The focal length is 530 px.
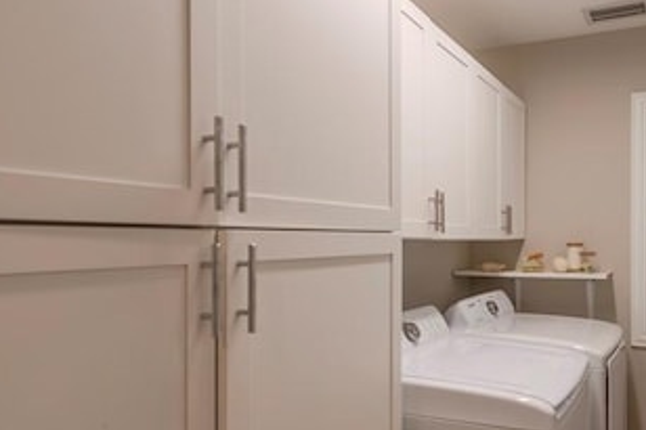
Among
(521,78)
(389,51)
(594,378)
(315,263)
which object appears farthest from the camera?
(521,78)

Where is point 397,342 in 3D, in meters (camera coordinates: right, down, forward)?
(0.20, 0.33, 1.33)

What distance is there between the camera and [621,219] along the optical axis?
8.56 ft

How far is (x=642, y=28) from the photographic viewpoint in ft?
8.46

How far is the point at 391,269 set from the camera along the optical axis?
4.40ft

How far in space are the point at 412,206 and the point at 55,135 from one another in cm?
120

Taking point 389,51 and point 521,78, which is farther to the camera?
point 521,78

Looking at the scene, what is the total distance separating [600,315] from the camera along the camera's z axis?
2621mm

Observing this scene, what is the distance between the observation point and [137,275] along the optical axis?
2.67 ft

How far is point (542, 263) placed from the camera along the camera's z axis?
2838 mm

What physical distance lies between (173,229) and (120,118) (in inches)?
6.6

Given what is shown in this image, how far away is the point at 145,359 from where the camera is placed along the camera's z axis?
813 millimetres

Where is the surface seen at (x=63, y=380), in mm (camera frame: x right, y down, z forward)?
(-299, 207, 733)

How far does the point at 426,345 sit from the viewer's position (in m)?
1.98

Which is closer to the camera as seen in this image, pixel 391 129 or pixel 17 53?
pixel 17 53

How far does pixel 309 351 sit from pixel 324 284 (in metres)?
0.14

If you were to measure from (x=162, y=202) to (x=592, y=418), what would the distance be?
1.74m

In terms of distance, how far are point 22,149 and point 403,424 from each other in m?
1.19

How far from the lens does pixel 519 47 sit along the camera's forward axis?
301 centimetres

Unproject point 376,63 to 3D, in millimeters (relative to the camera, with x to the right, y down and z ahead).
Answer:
(146, -358, 1287)

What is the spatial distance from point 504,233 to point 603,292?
69 cm

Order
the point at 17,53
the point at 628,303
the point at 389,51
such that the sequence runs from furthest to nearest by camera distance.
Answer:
the point at 628,303 > the point at 389,51 > the point at 17,53
